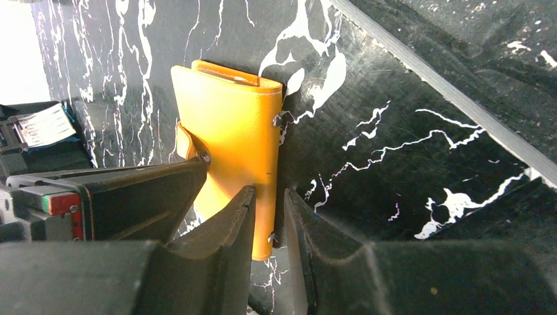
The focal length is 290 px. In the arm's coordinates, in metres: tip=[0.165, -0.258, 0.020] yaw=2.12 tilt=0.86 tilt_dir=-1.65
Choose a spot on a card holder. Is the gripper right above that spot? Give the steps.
Card holder: pixel (228, 100)
Where the gripper would land: (269, 193)
Offset right in the picture ≈ -0.017 m
Offset up in the picture ≈ 0.049 m
Picture right, in the arm's axes = (cos(yaw), sin(yaw)) = (cos(2.12), sin(2.12)) = (-0.522, 0.853)
Picture up, in the arm's axes = (-sin(yaw), cos(yaw)) = (-0.853, -0.522)
Move = offset right × picture right + offset up × picture up = -0.017 × (-0.522, 0.853) + 0.049 × (-0.853, -0.522) = (-0.033, -0.040) m
Goal = tip + move = (0.165, -0.258) + (-0.033, -0.040) = (0.132, -0.298) m
Length of the move = √((-0.033)² + (-0.040)²) = 0.052 m
Lined up (within 0.02 m)? 0.052 ≥ 0.02, so no
